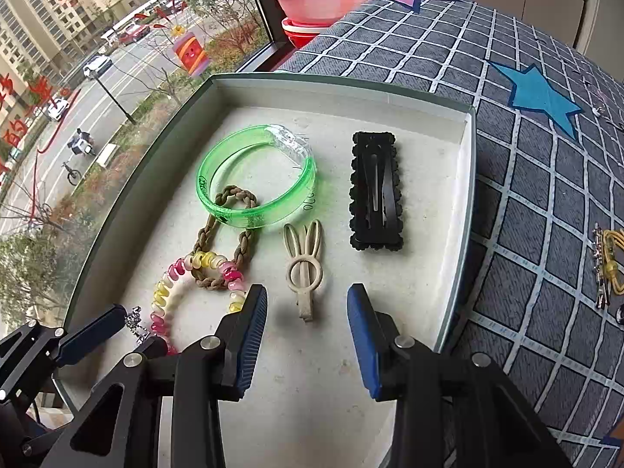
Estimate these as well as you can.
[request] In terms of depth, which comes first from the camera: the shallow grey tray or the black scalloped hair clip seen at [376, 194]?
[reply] the shallow grey tray
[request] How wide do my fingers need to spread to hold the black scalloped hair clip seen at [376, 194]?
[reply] 2.9 centimetres
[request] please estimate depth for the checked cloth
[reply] 13.6 centimetres
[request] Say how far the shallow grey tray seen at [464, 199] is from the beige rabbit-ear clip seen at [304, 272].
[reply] 9.0 centimetres
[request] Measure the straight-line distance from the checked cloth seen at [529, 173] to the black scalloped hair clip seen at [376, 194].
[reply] 12.2 centimetres
